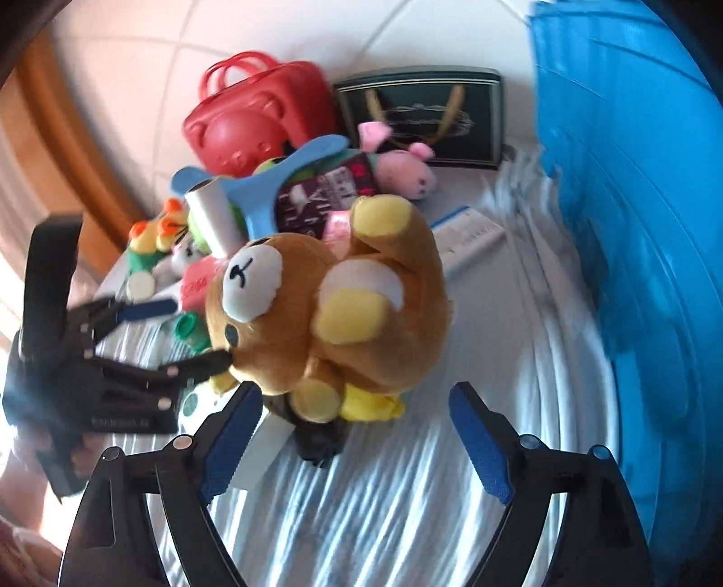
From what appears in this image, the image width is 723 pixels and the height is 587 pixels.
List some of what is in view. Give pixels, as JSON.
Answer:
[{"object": "bear", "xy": [335, 316]}]

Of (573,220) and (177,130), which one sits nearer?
(573,220)

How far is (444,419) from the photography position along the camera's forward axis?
179 millimetres

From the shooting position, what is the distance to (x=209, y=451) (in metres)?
0.07

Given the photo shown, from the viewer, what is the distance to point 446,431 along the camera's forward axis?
0.17m

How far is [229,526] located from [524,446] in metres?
0.22

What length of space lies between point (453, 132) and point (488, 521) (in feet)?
1.59

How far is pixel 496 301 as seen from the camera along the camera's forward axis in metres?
0.22

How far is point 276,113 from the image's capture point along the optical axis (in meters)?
0.35

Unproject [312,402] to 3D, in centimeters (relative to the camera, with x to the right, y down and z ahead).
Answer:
(-2.1, 4.5, 12.8)

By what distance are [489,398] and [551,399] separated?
0.166 ft

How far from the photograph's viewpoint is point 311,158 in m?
0.31

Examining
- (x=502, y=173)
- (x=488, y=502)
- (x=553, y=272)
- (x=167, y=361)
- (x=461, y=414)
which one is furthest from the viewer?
(x=502, y=173)

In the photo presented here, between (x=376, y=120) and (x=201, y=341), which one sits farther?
(x=376, y=120)

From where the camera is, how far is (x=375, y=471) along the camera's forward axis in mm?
168

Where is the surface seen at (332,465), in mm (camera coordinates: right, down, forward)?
(-17, 112, 177)

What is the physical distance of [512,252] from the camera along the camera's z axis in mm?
251

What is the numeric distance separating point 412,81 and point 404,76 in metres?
0.02
